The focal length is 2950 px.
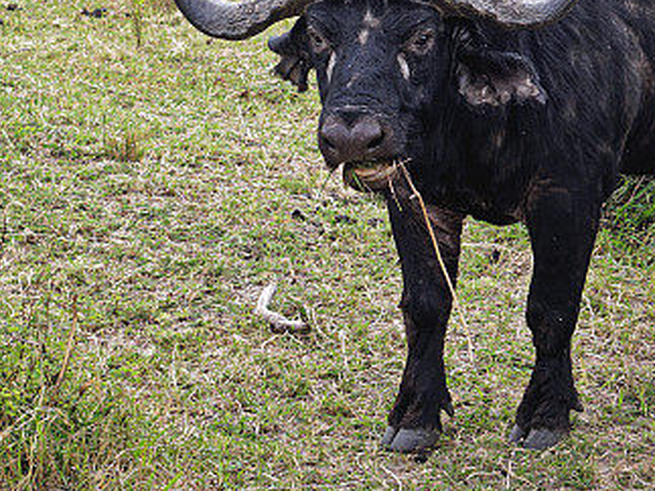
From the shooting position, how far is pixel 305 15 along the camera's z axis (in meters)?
8.71

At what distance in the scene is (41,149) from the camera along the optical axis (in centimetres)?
1298

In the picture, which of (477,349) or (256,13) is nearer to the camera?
(256,13)

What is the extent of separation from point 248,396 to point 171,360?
1.41 feet

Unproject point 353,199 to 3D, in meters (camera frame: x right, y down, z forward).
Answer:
(0.12, -0.20, 12.97)

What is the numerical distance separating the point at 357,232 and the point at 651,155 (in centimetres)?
258

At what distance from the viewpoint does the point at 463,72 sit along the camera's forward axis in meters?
8.73

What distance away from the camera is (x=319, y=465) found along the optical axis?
367 inches

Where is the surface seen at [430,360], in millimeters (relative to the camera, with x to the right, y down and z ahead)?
(334, 370, 9526)

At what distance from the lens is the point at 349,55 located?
8.39 meters

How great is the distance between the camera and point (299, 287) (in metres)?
11.5

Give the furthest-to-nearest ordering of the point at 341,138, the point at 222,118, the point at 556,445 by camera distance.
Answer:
the point at 222,118 > the point at 556,445 > the point at 341,138

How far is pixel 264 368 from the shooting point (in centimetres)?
1038

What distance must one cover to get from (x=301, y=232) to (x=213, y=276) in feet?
2.95

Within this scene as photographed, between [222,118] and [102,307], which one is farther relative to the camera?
[222,118]

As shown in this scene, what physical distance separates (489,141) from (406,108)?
2.17ft

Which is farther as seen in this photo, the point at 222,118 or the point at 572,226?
the point at 222,118

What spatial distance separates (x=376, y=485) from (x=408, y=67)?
55.1 inches

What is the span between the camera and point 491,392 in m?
10.4

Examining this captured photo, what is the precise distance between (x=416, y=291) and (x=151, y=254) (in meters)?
2.35

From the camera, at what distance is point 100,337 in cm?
1048

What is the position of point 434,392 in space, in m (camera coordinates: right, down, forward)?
(0.35, 0.48, 9.56)

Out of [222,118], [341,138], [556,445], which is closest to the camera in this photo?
[341,138]
